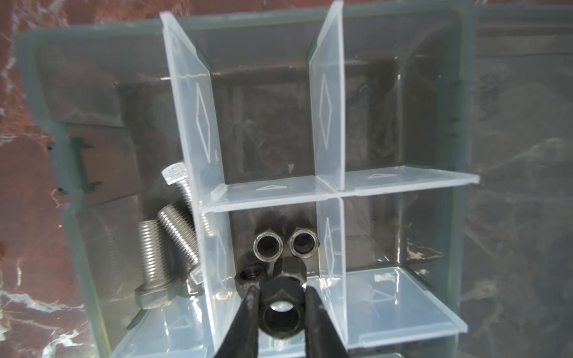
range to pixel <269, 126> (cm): 14
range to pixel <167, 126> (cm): 13
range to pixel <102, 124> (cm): 11
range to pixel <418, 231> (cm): 14
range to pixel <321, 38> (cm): 10
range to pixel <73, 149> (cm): 9
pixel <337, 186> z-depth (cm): 9
